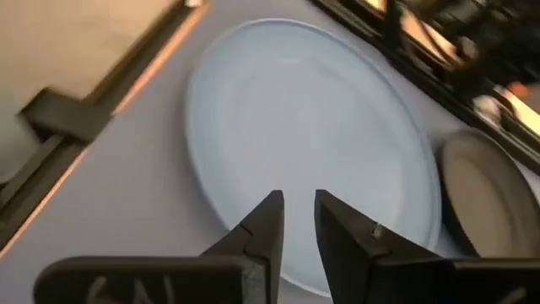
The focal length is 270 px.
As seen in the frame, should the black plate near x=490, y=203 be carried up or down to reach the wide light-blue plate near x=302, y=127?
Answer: up
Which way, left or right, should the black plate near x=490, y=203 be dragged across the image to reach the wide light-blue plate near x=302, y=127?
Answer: left
